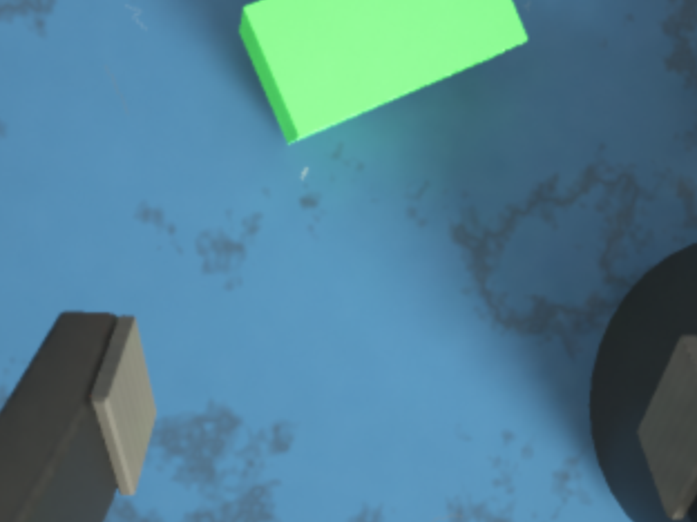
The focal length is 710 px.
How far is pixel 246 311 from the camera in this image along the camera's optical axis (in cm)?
19.3

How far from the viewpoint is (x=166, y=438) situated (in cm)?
19.2

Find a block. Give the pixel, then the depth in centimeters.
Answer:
[380, 30], 16.6 centimeters

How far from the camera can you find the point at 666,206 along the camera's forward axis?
21.4cm

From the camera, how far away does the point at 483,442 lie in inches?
8.25

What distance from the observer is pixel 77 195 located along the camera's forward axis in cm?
18.1

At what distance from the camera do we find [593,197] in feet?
0.69

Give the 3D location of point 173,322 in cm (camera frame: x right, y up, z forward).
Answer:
(-4.6, -1.6, 18.9)

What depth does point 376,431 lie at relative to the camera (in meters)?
0.20

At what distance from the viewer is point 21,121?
176 mm
